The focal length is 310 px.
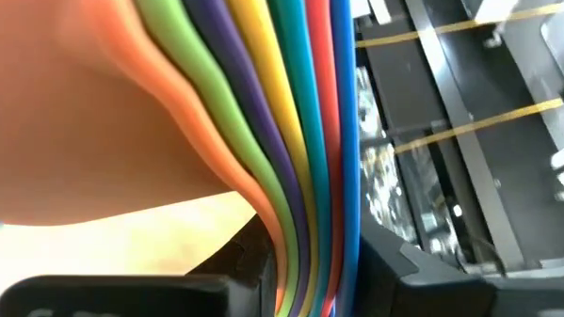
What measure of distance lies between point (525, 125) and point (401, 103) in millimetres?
1110

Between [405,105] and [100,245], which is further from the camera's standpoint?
[405,105]

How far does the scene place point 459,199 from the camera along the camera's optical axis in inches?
114.22

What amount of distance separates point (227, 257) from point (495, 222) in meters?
3.250

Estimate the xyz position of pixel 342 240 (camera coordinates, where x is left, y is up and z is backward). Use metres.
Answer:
(-0.017, -0.023, -0.084)

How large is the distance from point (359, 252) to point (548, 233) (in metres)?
3.347

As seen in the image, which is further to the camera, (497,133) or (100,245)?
(497,133)

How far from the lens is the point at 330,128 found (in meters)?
0.071

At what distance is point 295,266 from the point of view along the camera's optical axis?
88 millimetres

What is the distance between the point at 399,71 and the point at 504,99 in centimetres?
102.6

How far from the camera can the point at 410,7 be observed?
3366 millimetres

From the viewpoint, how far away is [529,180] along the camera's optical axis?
2.644 metres

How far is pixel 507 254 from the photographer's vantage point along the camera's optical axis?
2580 mm

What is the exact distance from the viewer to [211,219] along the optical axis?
1.286ft

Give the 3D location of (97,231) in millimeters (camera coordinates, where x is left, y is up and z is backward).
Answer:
(129, -52, -210)

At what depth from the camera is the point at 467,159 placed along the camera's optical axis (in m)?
2.885

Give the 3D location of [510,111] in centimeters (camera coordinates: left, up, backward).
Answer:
(-212.6, 43.7, -283.6)

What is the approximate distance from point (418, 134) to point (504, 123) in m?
0.735

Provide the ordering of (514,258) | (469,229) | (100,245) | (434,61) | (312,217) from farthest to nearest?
1. (434,61)
2. (469,229)
3. (514,258)
4. (100,245)
5. (312,217)

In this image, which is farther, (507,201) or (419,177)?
(419,177)

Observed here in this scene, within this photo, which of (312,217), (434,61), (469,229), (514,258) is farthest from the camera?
(434,61)

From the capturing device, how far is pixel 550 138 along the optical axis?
2.662 meters

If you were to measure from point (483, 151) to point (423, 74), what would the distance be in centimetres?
103.3
